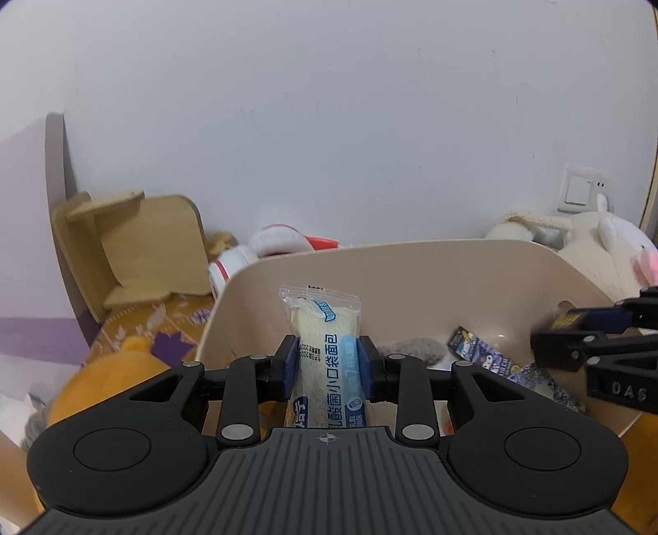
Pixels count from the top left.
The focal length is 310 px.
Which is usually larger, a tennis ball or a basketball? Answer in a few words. A basketball.
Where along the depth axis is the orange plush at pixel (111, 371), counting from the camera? Maybe 14.7 centimeters.
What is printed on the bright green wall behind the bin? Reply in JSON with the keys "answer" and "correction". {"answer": null, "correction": "The wall is not bright green; it is a plain pale white or grey with no print on it."}
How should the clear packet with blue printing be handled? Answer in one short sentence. Grip it gently so that the thin plastic doesn't tear or burst.
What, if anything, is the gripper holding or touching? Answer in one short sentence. The gripper has a clear plastic packet with white contents and blue printing between its jaws.
